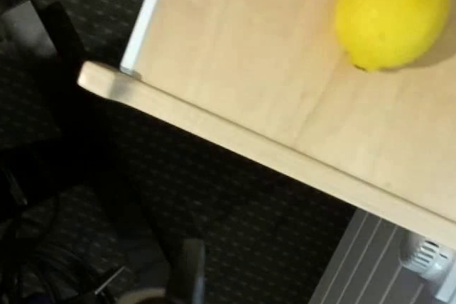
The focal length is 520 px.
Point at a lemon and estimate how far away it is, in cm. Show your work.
Location: (391, 7)
Edge pixels: (334, 7), (449, 7)
Apparent span = 449 - 334 = 115 px
Actual span: about 7.0 cm
Distance from the camera = focal length * actual span / apparent span = 520 * 7.0 / 115 = 31.7 cm
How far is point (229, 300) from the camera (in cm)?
120.1
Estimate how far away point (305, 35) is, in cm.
37.4
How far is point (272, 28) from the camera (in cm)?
37.3
